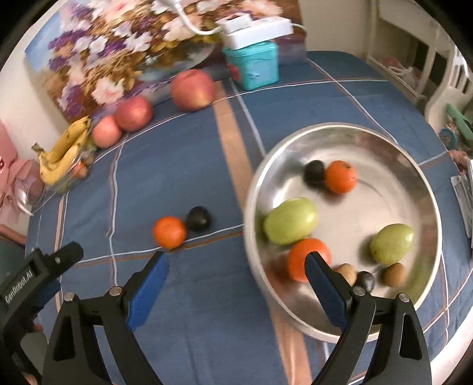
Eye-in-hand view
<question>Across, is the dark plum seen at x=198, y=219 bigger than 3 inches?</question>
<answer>No.</answer>
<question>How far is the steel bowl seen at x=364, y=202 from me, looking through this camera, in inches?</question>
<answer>Approx. 6.6 inches.</answer>
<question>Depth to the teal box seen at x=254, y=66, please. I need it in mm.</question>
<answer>Approx. 235 millimeters.</answer>
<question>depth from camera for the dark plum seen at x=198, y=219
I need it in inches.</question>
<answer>Approx. 7.2 inches.</answer>
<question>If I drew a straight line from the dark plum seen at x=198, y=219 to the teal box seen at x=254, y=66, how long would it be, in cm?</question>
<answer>Approx. 25.4 centimeters.</answer>
